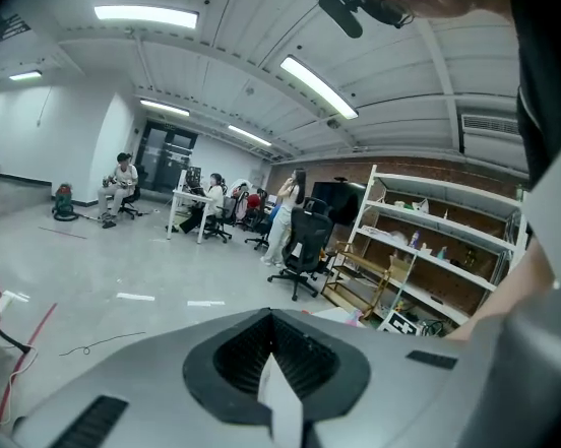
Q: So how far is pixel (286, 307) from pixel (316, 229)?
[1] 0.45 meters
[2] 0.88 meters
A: 2
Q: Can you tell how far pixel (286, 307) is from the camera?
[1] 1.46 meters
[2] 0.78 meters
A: 1
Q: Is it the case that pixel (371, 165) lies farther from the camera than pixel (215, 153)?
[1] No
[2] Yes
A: 1
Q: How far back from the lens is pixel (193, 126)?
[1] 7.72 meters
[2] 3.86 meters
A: 2
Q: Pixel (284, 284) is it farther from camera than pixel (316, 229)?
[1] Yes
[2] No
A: 1
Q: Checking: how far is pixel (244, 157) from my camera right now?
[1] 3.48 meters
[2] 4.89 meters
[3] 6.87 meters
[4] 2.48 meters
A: 2
